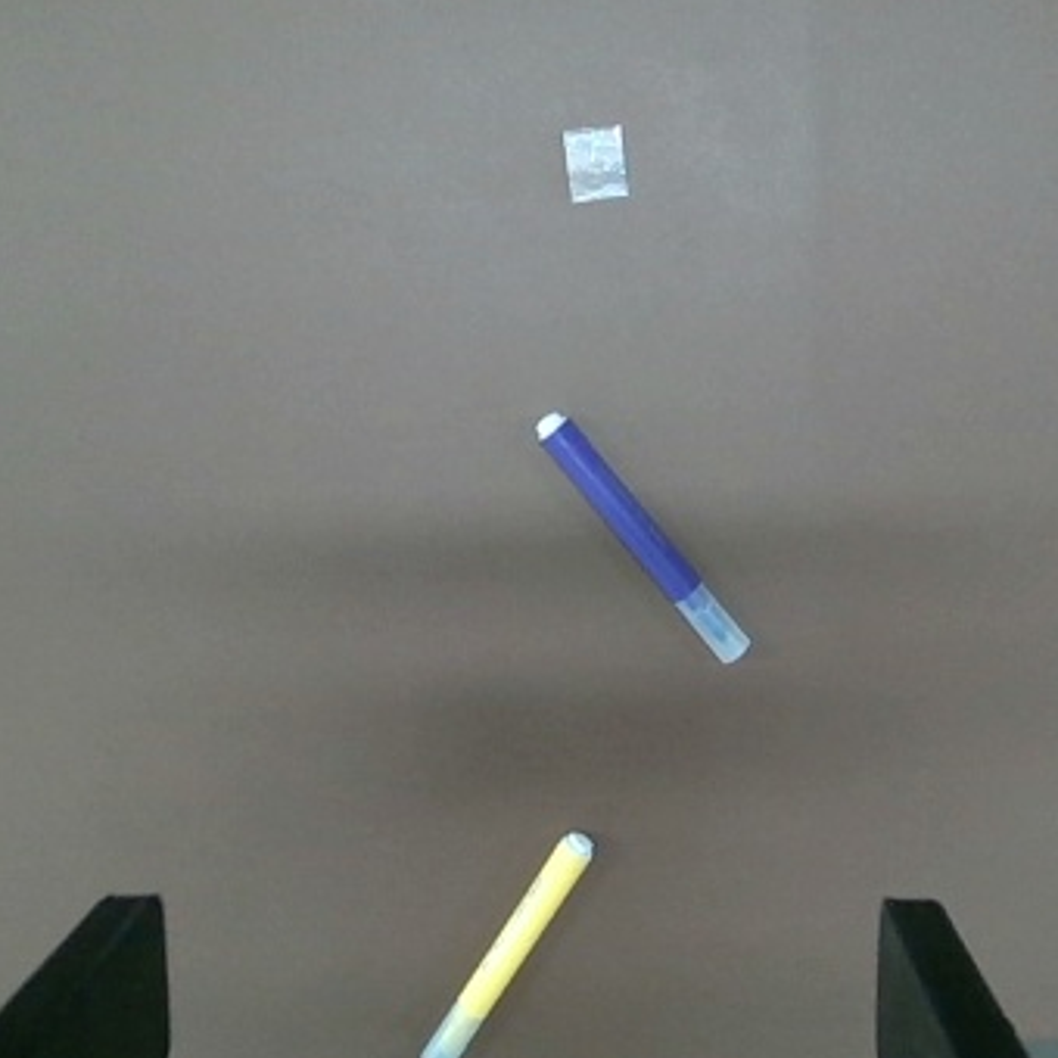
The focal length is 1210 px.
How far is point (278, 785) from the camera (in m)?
0.54
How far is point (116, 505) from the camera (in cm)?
52.7
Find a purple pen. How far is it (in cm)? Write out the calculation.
Position in the image: (561, 434)
Opposite edges: (547, 419), (738, 656)
Apparent size = √((738 - 547)² + (656 - 419)²) = 304 px
Real size ≈ 13.3 cm
Distance from the camera = focal length × real size / apparent size = 1210 × 13.3 / 304 = 52.9 cm
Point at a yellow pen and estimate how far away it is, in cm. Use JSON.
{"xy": [567, 863], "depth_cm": 53.6}
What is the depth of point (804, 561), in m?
0.52
